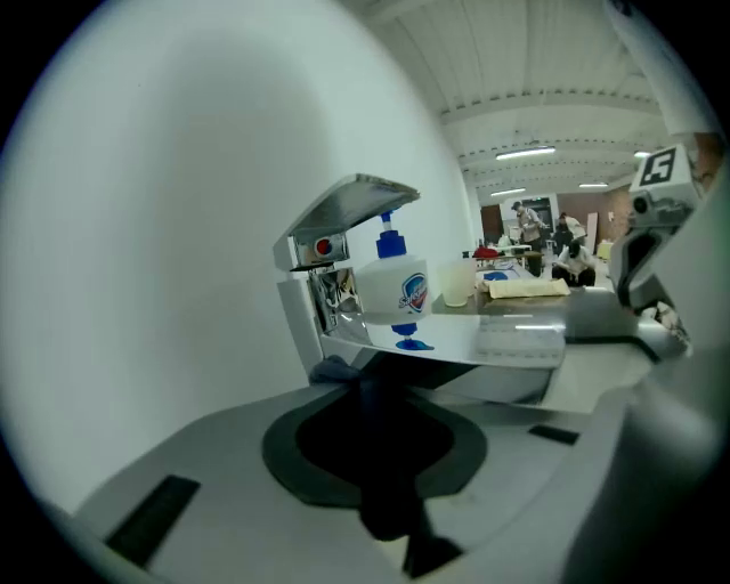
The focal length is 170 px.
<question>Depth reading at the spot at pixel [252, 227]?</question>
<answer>13.9 cm.</answer>
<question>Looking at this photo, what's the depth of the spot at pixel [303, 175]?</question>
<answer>18.3 cm.</answer>
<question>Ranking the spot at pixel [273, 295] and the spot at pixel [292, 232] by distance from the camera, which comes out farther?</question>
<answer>The spot at pixel [273, 295].</answer>
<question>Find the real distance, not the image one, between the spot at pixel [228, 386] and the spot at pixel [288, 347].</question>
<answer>6.8 cm.</answer>
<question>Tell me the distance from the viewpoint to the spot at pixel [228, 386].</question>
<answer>11.5 cm.</answer>
